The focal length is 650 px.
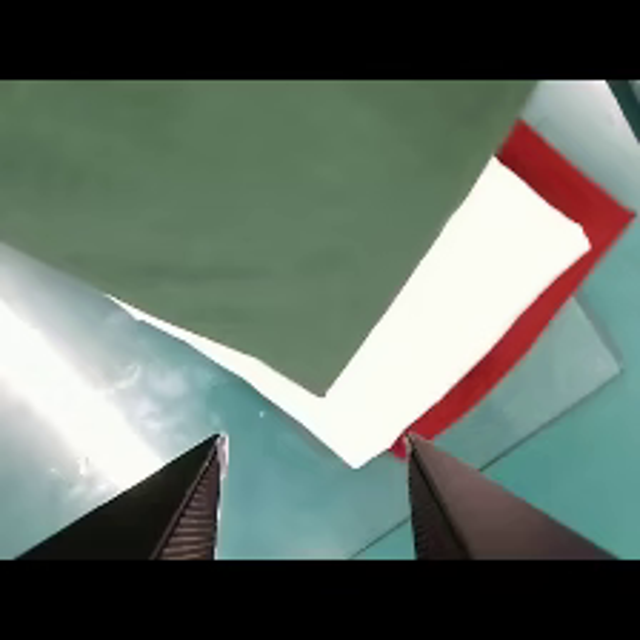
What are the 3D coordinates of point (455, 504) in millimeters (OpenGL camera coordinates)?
(36, -30, -132)

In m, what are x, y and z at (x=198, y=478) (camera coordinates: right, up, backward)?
(-0.017, -0.027, -0.141)

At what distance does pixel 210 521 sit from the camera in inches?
6.14

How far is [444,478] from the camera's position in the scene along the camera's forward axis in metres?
0.142

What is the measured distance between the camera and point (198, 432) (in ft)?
1.465

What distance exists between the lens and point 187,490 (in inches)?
5.29

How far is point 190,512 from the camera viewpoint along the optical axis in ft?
0.447

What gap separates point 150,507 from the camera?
12.3 cm

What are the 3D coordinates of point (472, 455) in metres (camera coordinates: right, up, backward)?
(0.132, -0.068, -0.444)

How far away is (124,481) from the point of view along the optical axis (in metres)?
0.459

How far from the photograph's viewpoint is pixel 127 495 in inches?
5.03

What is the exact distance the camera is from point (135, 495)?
0.128 m
